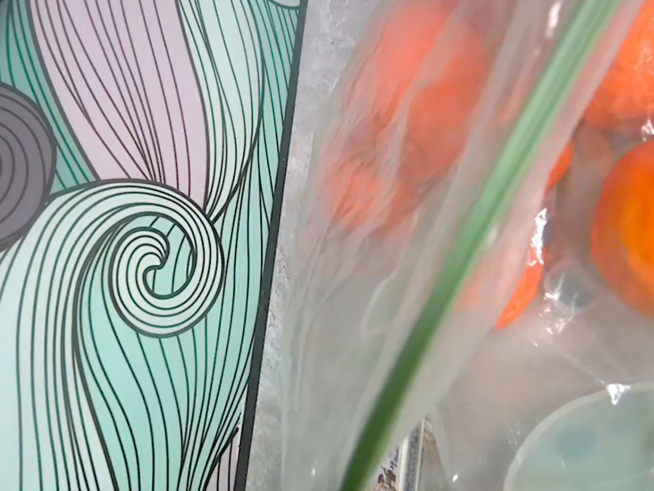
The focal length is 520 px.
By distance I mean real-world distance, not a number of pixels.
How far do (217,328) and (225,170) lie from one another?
13.2 centimetres

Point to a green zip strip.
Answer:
(516, 141)

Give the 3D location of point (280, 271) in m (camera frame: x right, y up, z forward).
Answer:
(-0.043, -0.021, 0.476)

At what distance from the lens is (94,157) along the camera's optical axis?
39.4 cm

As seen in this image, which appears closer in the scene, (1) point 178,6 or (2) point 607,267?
(2) point 607,267

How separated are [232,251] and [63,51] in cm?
19.9

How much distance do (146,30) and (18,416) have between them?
287 millimetres

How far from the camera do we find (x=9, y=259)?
0.354 metres

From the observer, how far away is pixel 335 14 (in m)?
0.476

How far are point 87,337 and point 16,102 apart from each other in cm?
16.3

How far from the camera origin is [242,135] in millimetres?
483

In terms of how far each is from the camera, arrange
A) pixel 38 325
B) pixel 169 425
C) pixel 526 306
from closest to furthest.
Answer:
pixel 526 306 < pixel 38 325 < pixel 169 425

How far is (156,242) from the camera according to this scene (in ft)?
1.395

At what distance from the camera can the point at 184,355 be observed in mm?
434

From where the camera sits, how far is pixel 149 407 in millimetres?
410

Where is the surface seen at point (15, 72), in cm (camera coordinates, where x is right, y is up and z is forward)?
(-21.7, 11.3, 35.9)

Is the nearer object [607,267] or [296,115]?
[607,267]

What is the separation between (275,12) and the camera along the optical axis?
0.513 meters
